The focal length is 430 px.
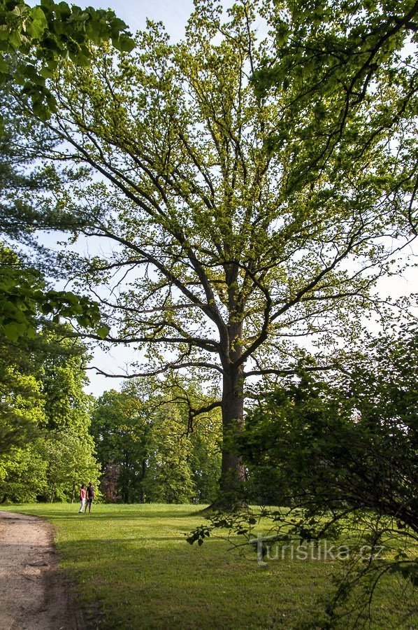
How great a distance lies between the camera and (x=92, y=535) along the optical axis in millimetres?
12773

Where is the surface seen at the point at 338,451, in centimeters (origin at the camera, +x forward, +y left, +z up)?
(387, -117, -123)

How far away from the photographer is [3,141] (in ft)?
43.6

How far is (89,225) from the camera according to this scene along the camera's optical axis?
14.8 metres

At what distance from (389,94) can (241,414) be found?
449 inches

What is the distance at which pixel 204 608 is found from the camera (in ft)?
19.7

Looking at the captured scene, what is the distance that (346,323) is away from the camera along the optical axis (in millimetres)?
17406

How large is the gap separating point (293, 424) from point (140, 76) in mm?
13142

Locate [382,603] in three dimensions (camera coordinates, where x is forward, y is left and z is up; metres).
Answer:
(5.71, -2.32, -3.85)

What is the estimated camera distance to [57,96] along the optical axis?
14211 mm

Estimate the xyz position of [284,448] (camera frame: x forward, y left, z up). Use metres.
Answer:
(4.02, -0.71, -1.25)

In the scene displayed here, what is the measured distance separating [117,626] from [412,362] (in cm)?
492

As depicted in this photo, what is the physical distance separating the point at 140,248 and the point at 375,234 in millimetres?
8115

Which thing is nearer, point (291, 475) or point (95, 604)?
point (291, 475)

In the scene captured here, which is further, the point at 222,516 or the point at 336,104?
the point at 336,104

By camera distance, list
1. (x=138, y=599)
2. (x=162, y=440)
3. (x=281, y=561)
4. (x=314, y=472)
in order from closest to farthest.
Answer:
(x=314, y=472)
(x=138, y=599)
(x=281, y=561)
(x=162, y=440)

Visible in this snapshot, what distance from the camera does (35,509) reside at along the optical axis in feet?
75.6

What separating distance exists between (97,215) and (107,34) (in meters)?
12.3

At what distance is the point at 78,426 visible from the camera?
125 ft

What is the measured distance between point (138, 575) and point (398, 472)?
234 inches

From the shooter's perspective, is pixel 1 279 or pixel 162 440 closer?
pixel 1 279

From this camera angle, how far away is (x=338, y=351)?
1096 centimetres

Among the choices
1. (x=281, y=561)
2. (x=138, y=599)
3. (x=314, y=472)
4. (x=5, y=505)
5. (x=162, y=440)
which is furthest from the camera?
(x=5, y=505)
